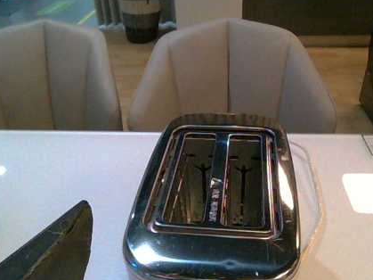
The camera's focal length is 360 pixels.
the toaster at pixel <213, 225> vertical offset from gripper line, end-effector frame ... Down: 0.149 m.
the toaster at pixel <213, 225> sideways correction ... Left: 0.004 m.
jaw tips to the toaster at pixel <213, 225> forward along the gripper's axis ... 0.148 m.
